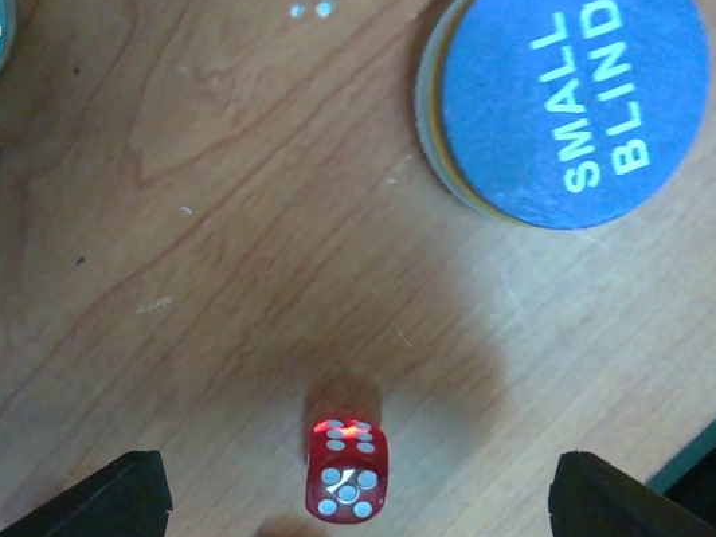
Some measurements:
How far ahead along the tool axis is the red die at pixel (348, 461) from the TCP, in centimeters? 0.6
